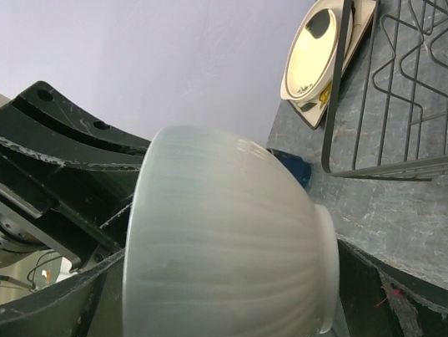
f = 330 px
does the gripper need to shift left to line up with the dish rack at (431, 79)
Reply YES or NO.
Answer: NO.
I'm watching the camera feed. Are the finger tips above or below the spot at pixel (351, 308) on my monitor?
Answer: Above.
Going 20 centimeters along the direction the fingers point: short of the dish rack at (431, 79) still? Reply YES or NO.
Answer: YES.
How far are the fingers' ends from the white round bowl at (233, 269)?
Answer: 6.0 centimeters.
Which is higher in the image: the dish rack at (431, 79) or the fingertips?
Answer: The dish rack at (431, 79).
